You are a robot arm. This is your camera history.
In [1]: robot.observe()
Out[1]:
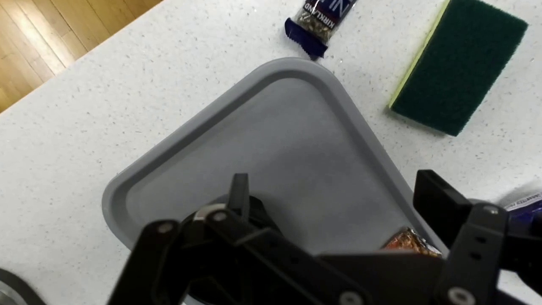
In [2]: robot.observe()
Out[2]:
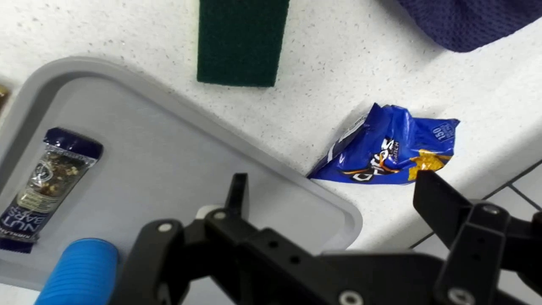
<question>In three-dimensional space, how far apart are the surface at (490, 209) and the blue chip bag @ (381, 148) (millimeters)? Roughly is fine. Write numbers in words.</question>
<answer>Two hundred eleven millimetres.</answer>
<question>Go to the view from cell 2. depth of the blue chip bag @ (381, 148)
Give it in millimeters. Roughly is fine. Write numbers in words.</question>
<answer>Three hundred nineteen millimetres.</answer>
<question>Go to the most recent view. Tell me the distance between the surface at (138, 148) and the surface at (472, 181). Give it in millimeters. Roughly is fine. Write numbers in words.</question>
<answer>Four hundred forty-eight millimetres.</answer>
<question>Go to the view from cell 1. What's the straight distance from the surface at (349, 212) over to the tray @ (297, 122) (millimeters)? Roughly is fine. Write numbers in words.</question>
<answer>One hundred twenty millimetres.</answer>
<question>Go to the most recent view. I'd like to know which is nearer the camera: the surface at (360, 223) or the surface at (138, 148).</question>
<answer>The surface at (138, 148).</answer>
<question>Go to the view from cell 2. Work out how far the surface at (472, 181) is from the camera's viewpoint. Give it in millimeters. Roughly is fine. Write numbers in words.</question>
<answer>Four hundred forty-nine millimetres.</answer>
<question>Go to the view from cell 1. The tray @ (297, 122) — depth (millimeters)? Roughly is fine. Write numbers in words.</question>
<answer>Three hundred fifteen millimetres.</answer>
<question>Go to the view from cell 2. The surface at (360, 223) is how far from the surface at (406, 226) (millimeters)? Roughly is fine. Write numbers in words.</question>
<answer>One hundred three millimetres.</answer>
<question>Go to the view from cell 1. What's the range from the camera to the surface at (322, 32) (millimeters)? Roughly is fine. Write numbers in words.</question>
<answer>Two hundred seventy-one millimetres.</answer>
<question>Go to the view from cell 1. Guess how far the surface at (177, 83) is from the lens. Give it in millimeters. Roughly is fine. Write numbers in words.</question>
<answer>Three hundred eleven millimetres.</answer>
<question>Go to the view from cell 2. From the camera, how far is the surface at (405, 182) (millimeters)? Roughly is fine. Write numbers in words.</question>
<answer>Three hundred fifty-one millimetres.</answer>
